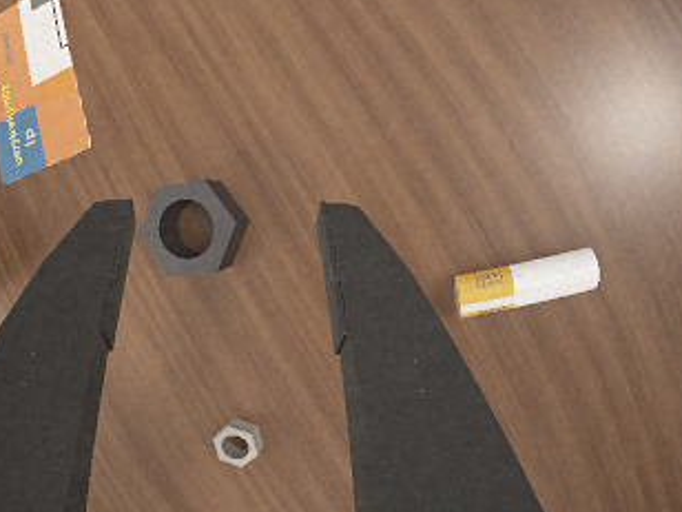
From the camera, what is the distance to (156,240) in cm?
16.7

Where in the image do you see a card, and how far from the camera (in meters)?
[32,87], 0.182 meters

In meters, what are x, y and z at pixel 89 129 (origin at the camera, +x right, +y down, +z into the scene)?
(-0.103, -0.051, 0.182)

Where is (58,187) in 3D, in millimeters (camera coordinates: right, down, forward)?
(-119, -26, 187)

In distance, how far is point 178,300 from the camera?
0.613 feet

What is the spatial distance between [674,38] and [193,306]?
0.216m

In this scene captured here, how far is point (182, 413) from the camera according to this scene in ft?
0.632

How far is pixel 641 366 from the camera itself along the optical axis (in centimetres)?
17.3

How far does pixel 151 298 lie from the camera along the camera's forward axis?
188mm

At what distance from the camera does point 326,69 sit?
0.561ft

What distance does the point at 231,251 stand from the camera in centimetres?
17.3

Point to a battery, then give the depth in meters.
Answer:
[525, 282], 0.160 meters

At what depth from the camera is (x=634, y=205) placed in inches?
6.55

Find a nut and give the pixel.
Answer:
(169,227)

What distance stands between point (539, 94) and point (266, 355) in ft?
0.449
